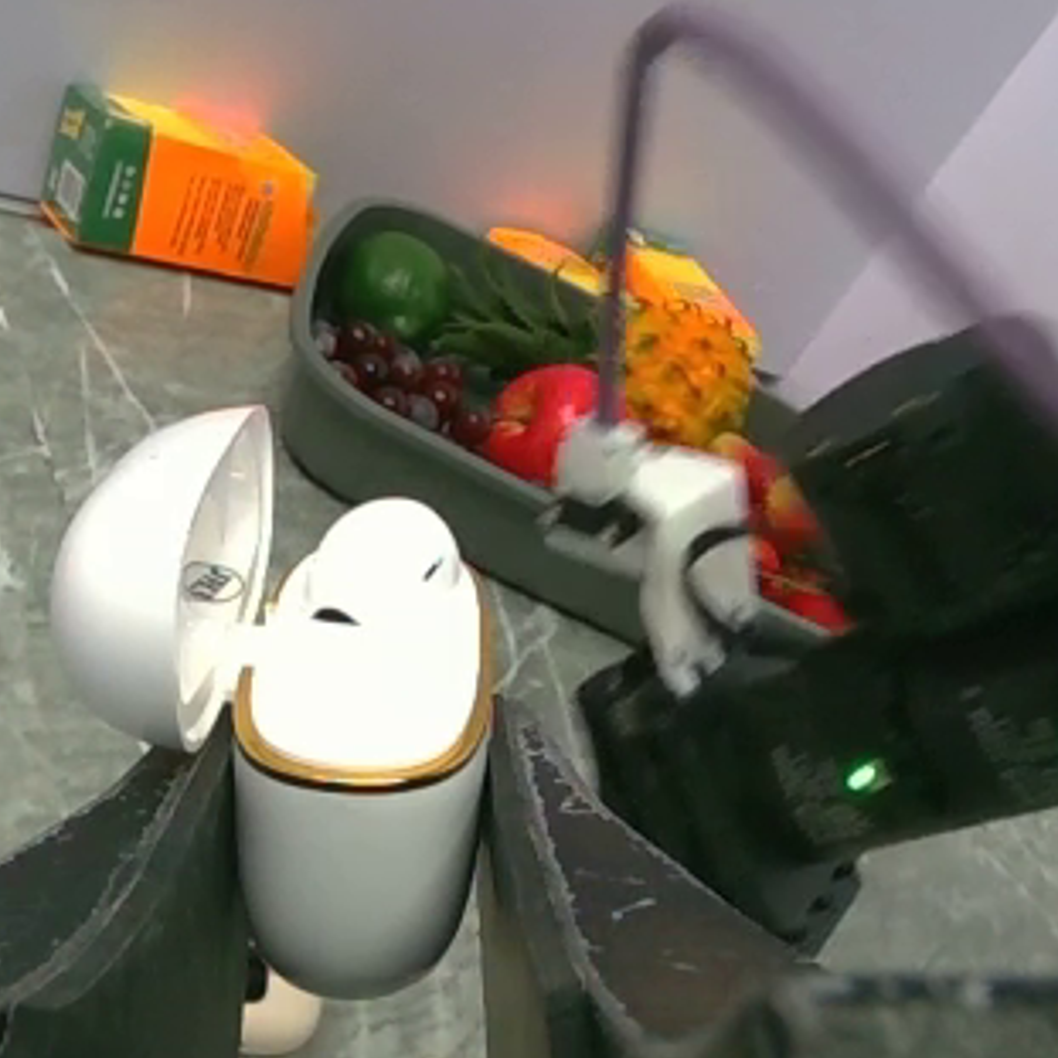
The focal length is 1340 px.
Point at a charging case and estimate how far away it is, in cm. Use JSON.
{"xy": [355, 682], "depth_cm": 11.9}
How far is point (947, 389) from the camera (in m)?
0.301
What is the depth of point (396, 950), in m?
0.120
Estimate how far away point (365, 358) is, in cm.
64.0
